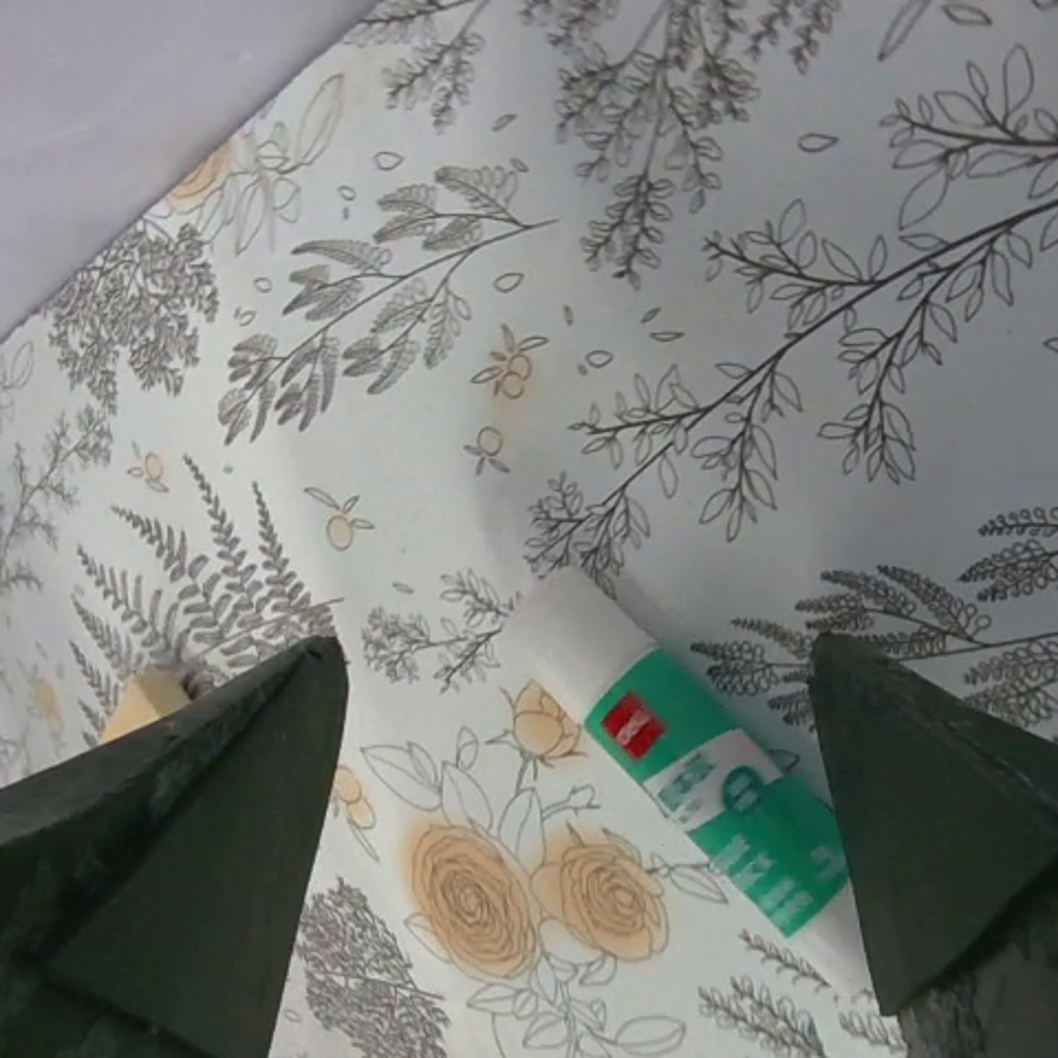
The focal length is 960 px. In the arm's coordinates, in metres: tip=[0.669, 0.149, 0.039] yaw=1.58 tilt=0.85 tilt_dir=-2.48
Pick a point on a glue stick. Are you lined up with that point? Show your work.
Glue stick: at (746, 805)
Spot straight below the gripper: (663, 614)
Offset right in the picture ≈ 0.021 m
Offset up in the picture ≈ -0.028 m
Picture right, in the arm's axes = (cos(yaw), sin(yaw)) = (cos(1.58), sin(1.58)) = (-0.009, 1.000)
Picture up, in the arm's axes = (-sin(yaw), cos(yaw)) = (-1.000, -0.009)
Move = offset right × picture right + offset up × picture up = 0.021 × (-0.009, 1.000) + (-0.028) × (-1.000, -0.009) = (0.028, 0.021) m
Goal = tip + move = (0.669, 0.149) + (0.028, 0.021) = (0.697, 0.170) m
Distance to move = √(0.028² + 0.021²) = 0.035 m
Lined up (within 0.02 m)? 0.035 ≥ 0.02, so no
